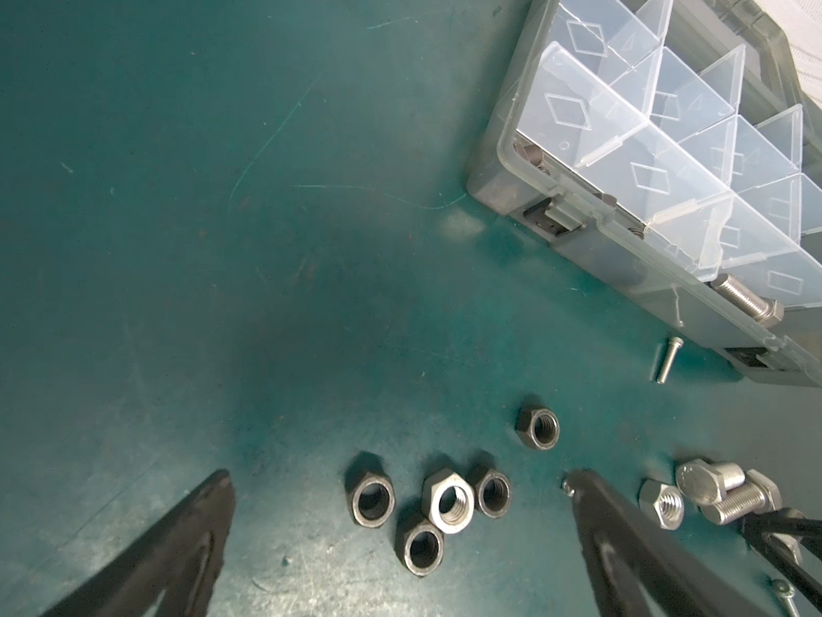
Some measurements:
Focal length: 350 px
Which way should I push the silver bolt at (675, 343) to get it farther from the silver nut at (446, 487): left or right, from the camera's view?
right

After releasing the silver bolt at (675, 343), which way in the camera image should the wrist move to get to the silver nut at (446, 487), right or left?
left

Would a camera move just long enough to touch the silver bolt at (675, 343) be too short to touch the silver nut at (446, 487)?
no

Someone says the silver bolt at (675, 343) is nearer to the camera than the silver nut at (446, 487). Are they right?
no

